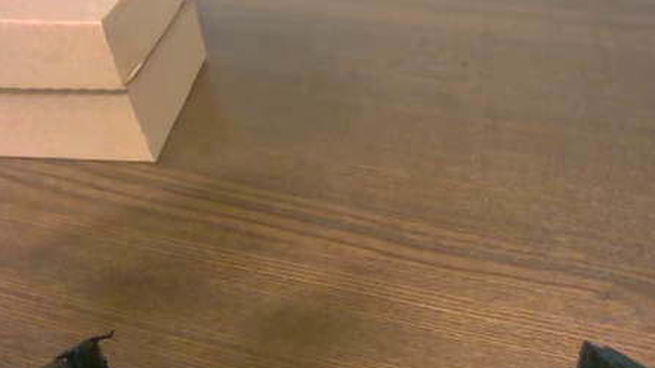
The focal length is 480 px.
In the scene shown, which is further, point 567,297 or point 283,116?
point 283,116

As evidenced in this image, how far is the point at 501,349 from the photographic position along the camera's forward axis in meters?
0.23

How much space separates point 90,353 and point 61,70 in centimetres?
23.8

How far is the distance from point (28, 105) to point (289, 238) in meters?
0.18

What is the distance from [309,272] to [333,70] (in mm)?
200

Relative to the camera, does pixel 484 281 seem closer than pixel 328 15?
Yes

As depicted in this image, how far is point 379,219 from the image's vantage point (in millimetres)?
287

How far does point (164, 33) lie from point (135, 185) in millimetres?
106

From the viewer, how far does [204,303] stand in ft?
0.82

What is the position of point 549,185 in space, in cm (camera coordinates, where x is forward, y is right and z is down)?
(30.3, 14.3, 0.1)

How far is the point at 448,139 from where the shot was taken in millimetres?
337

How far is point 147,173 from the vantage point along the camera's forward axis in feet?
1.05

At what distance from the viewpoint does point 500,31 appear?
44.2 cm

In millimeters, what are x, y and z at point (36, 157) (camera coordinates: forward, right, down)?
(334, -198, -18)

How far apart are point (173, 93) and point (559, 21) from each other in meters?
0.36

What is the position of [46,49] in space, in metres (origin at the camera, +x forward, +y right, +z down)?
(0.269, -0.154, -0.074)

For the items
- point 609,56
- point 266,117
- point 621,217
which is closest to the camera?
point 621,217

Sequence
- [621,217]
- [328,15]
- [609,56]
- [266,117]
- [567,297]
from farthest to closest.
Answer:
[328,15], [609,56], [266,117], [621,217], [567,297]

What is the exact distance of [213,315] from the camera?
24.6 cm

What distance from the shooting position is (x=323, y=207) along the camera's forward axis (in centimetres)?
29.5

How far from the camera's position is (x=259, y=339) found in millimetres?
236

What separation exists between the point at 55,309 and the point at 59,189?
92mm

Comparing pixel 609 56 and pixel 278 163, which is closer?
pixel 278 163
